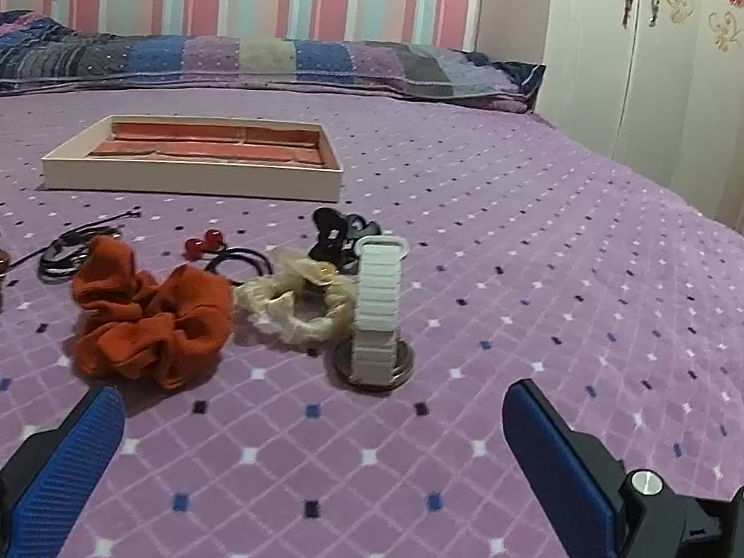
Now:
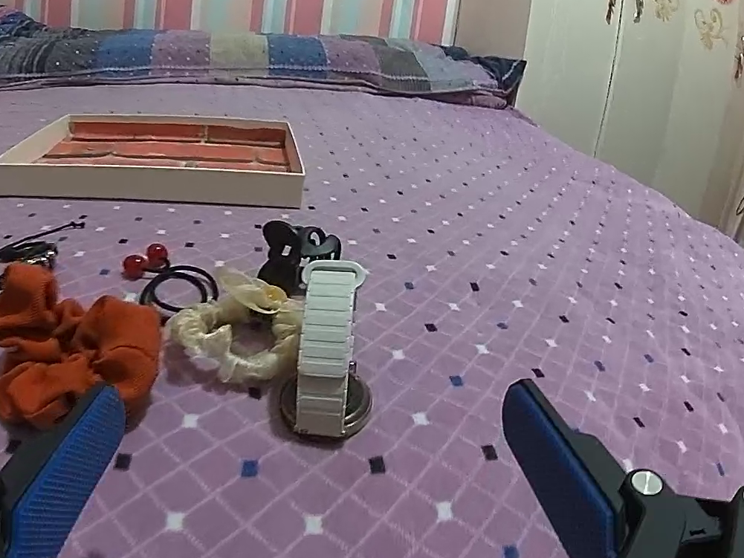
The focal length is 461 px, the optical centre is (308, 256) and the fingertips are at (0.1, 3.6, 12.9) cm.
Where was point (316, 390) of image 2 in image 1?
[371, 342]
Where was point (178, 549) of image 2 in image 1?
[251, 479]
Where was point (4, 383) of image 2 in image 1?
[89, 341]
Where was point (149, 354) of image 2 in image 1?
[225, 313]
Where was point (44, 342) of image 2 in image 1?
[127, 304]
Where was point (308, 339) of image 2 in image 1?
[364, 299]
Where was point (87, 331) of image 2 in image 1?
[166, 296]
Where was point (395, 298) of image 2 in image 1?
[428, 278]
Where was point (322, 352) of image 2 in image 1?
[376, 309]
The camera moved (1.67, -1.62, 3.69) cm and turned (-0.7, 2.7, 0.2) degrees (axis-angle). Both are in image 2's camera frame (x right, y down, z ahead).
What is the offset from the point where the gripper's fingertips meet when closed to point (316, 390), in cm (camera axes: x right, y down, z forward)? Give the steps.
Same point in image 1: (371, 342)
Lens distortion: small
With the camera's turn undone = (371, 342) rotated by (0.7, -2.7, -0.2) degrees = (349, 336)
Shift in y = 336 − 390 = -54 px
Pixels from centre = 336 − 256 = 80 px
Depth = (focal length × move down − pixels from centre × move ahead) ÷ shift = (461 × (-1.62) − 80 × 3.69) ÷ (-54) = (-746.82 − 295.2) ÷ (-54) = -1042.02 ÷ (-54) = 19.3 cm
Right of the camera ≈ 0.4 cm
Down from the camera ≈ 5.8 cm
From the fingertips = (right, down, depth) − fingertips = (0.4, 5.8, 19.3) − (0.1, 3.6, 12.9) = (0.3, 2.2, 6.4) cm
Between the fingers? no
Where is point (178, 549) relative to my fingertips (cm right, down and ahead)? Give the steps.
Same point in image 1: (251, 479)
Lens distortion: too large to triangulate
Depth ≈ 14.0 cm
Right of the camera ≈ -4.8 cm
Down from the camera ≈ 10.8 cm
From the fingertips = (right, down, depth) − fingertips = (-4.8, 10.8, 14.0) − (0.1, 3.6, 12.9) = (-4.9, 7.2, 1.1) cm
Between the fingers? no
